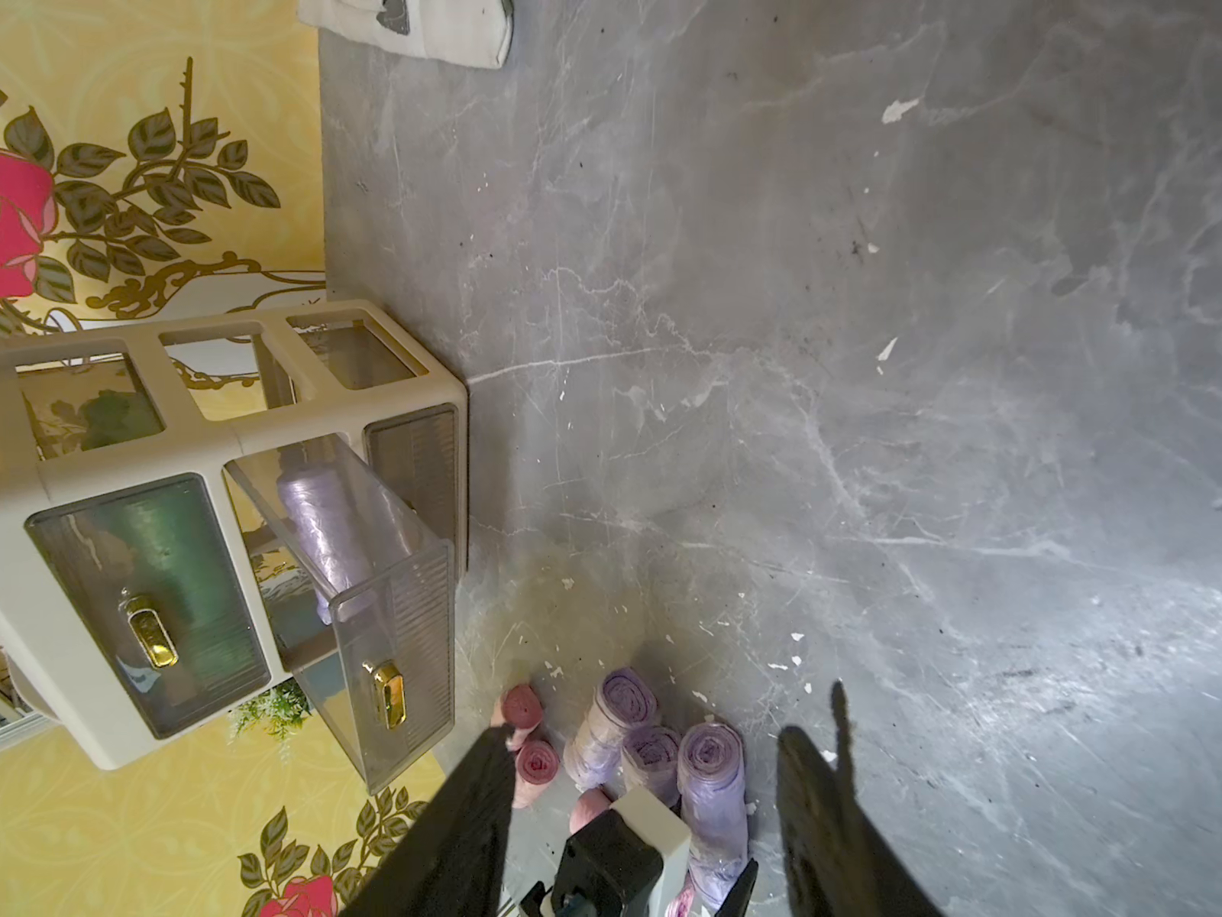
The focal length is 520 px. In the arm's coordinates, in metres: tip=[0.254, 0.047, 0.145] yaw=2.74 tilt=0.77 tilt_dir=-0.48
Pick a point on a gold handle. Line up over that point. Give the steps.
Gold handle: pixel (144, 622)
Where the gripper would land: (904, 492)
Gap right in the image ≈ -0.311 m
Gap up in the image ≈ -0.112 m
Image right, in the arm's axes = (cos(yaw), sin(yaw)) = (cos(2.74), sin(2.74)) = (-0.920, 0.391)
Image up, in the arm's axes = (-sin(yaw), cos(yaw)) = (-0.391, -0.920)
Move = gap right * image right + gap up * image up = -0.311 * (-0.920, 0.391) + (-0.112) * (-0.391, -0.920) = (0.330, -0.019) m
Target = tip + move = (0.254, 0.047) + (0.330, -0.019) = (0.584, 0.028) m
Distance to move = sqrt(0.330^2 + (-0.019)^2) = 0.331 m
Lined up to begin with (within 0.02 m)? 0.331 >= 0.02, so no
